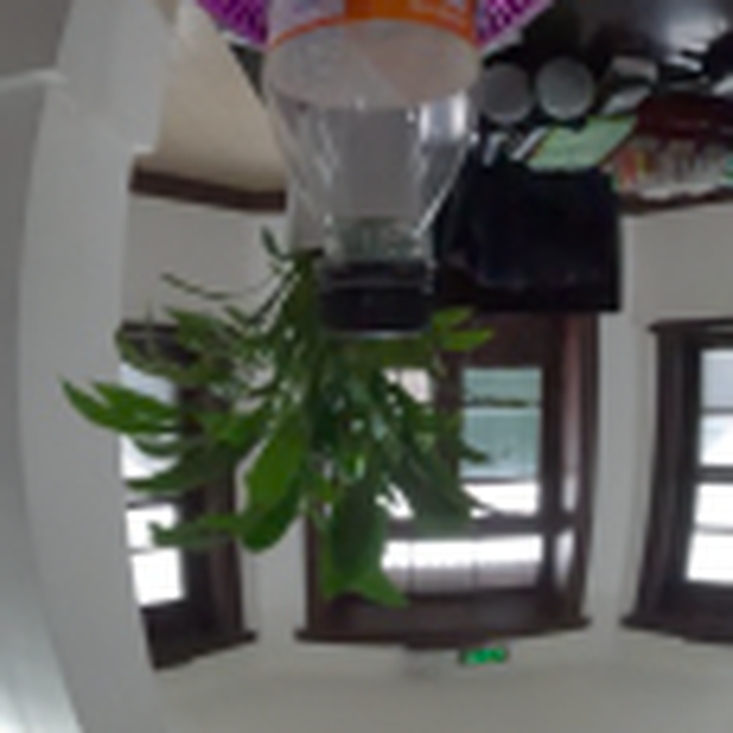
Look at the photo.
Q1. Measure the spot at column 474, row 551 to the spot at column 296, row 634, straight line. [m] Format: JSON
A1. {"value_m": 1.30}

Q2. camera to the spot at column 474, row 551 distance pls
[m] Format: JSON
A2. {"value_m": 3.61}

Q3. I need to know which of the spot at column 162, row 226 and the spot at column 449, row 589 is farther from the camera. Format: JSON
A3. {"value": "spot at column 449, row 589"}

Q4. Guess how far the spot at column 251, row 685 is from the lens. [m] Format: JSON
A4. {"value_m": 3.09}

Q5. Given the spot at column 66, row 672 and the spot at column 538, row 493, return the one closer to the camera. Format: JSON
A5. {"value": "spot at column 66, row 672"}

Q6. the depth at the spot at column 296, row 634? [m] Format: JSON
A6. {"value_m": 3.28}

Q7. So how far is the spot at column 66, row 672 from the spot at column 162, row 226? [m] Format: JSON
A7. {"value_m": 2.63}

